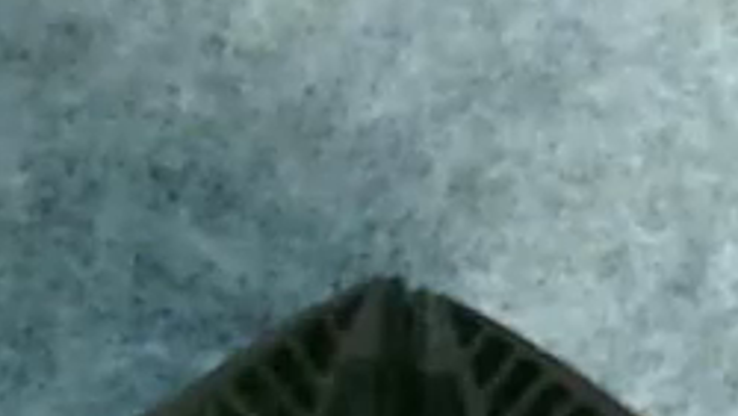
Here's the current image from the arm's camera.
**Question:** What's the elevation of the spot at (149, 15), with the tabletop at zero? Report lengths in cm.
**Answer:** Its height is 0.0 cm.

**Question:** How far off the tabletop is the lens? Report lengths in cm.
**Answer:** The camera is at 13.8 cm.

